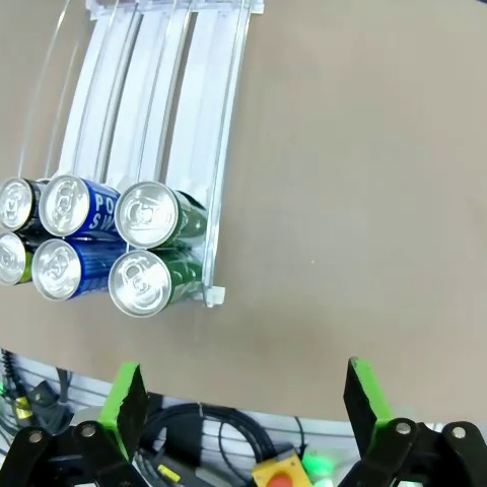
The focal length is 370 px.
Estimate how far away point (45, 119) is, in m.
0.422
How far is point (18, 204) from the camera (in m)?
0.295
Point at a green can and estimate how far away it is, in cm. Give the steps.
Location: (157, 217)
Endpoints: (161, 184), (161, 248)
Apparent span = 248 − 184 = 64 px
Real span ≈ 4.8 cm
Depth = focal length × real span / apparent span = 370 × 4.8 / 64 = 27.8 cm
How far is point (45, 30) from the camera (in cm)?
42.1
